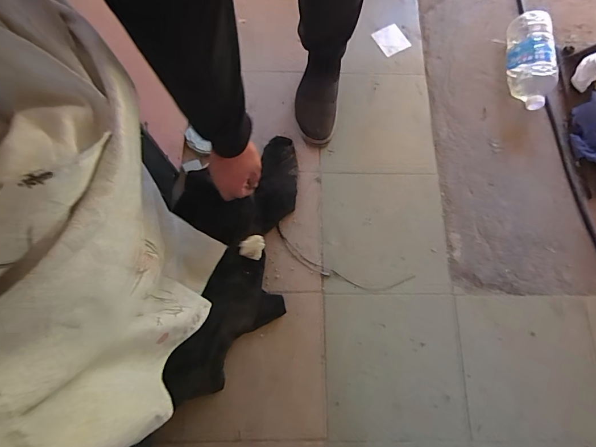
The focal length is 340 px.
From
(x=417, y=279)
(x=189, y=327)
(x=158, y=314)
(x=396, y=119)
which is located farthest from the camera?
(x=396, y=119)

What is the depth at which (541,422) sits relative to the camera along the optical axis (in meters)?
0.739

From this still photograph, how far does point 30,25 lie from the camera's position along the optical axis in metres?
0.268

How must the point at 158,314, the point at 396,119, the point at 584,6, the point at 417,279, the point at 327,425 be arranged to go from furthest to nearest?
the point at 584,6, the point at 396,119, the point at 417,279, the point at 327,425, the point at 158,314

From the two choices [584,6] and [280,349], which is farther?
[584,6]

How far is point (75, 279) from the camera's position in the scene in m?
0.300

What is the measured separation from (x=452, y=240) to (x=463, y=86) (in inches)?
17.57

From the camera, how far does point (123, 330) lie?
40.2 cm

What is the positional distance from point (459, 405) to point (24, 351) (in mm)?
779

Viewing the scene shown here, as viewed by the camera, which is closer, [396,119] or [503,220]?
[503,220]

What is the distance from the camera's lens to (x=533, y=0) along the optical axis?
1.010 meters

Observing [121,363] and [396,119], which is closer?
[121,363]

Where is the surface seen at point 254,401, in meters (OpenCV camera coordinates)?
(-0.089, 0.367, 0.707)

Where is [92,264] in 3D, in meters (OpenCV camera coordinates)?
(-0.189, 0.037, 0.315)

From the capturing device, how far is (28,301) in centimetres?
26.3

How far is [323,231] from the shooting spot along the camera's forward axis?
82.8 cm

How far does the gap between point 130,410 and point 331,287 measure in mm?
487

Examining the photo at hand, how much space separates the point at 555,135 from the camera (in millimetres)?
896

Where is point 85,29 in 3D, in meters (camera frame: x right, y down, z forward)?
(-0.193, -0.175, 0.311)

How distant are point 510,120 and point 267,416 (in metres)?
0.941

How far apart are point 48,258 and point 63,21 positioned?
21.5cm

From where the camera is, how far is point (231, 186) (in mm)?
643

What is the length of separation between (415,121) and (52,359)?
89.6 centimetres
